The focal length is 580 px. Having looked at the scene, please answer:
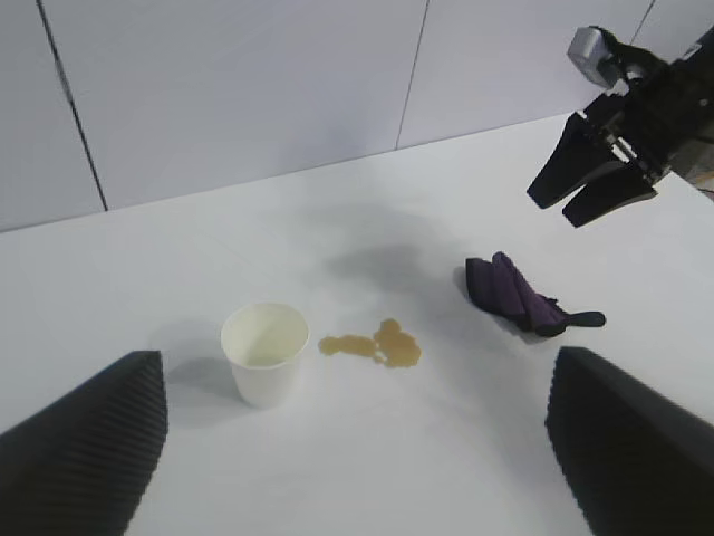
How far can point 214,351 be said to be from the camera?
21.92 inches

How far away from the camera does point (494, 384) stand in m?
0.564

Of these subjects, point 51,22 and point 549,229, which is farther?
point 549,229

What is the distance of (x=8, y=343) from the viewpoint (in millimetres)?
537

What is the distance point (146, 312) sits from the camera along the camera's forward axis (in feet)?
1.908

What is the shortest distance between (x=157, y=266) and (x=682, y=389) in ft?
1.844

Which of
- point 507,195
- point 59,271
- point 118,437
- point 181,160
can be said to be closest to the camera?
point 118,437

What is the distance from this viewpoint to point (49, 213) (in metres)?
0.649

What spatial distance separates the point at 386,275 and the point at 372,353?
0.110 meters

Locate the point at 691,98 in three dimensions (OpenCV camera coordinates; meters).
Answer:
(0.227, -0.107, 0.402)

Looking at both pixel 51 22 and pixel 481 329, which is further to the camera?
pixel 481 329

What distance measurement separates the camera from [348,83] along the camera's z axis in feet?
2.382

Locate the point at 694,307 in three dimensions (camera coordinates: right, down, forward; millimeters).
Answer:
(385, 63, 676)

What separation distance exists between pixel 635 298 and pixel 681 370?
99 millimetres

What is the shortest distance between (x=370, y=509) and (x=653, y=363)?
343 mm

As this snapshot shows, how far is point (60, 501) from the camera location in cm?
8.4

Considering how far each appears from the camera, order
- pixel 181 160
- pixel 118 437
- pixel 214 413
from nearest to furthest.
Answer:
pixel 118 437, pixel 214 413, pixel 181 160

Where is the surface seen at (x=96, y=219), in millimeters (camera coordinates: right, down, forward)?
(-309, -39, 668)

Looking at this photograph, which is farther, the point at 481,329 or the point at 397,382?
the point at 481,329

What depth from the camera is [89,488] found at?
9.3 centimetres

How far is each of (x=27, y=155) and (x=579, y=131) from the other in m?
0.529

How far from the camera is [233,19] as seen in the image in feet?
1.954

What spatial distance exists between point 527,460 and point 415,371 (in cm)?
12.8
